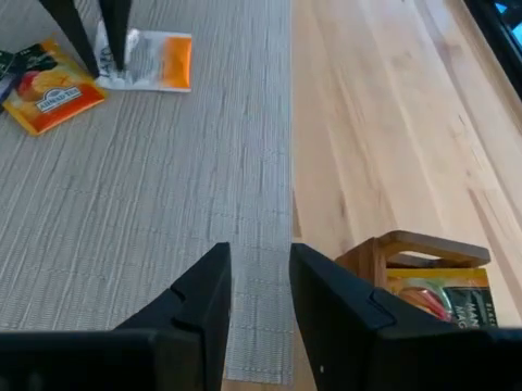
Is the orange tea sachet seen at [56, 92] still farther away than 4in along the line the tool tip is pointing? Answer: Yep.
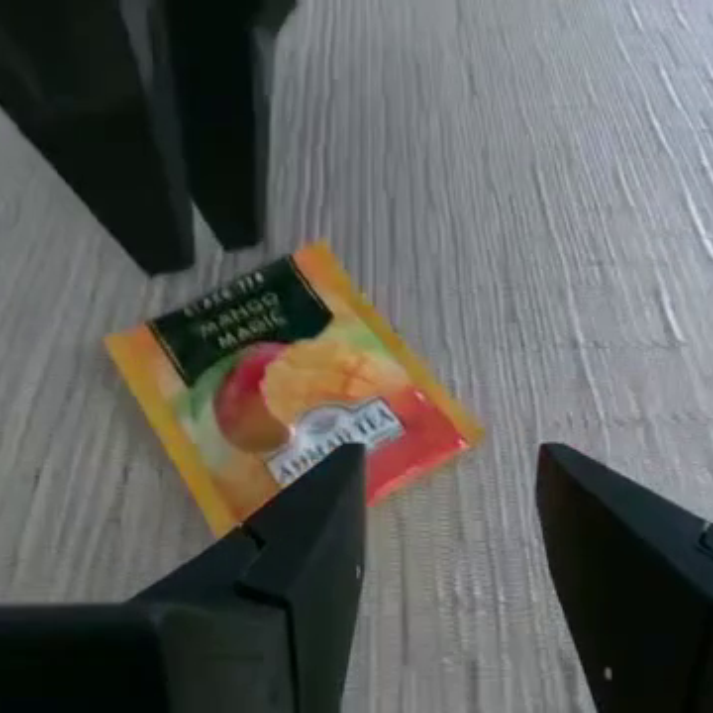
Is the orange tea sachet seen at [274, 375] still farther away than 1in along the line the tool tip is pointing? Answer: Yep.
